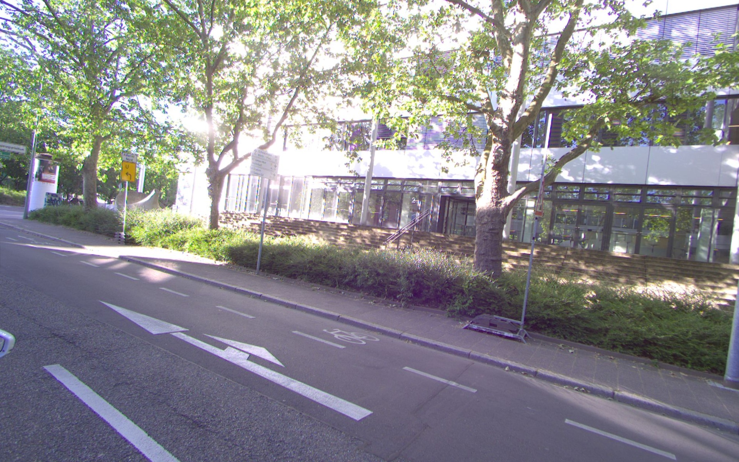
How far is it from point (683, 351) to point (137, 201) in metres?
21.4

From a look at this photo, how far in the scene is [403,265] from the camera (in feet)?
30.4

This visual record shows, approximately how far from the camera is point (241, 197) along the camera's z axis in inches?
1261

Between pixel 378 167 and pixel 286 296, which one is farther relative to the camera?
pixel 378 167

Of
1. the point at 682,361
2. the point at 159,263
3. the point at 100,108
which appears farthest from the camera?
the point at 100,108

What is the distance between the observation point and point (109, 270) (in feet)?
31.4

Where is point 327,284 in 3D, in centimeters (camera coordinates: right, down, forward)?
(-119, 114, 1036)

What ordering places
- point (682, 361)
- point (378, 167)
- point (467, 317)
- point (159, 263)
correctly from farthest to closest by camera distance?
point (378, 167)
point (159, 263)
point (467, 317)
point (682, 361)

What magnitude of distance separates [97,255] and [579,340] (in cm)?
1353

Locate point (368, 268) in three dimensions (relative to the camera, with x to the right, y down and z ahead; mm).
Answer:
(-57, 657, 9751)

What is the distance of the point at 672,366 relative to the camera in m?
6.27

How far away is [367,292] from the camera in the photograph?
9.55m

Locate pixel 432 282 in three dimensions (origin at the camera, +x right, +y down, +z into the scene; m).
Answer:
(1.39, 0.90, 8.64)

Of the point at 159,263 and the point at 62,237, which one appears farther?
the point at 62,237

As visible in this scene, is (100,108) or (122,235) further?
(100,108)

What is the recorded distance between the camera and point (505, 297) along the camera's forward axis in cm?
779

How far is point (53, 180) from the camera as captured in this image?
26.7m

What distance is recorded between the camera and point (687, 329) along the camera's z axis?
21.8ft

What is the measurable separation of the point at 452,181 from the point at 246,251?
1387 cm

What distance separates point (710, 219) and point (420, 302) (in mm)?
16017

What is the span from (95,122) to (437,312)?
17671 millimetres

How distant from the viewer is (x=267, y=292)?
8988mm

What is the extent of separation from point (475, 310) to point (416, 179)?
1622 cm
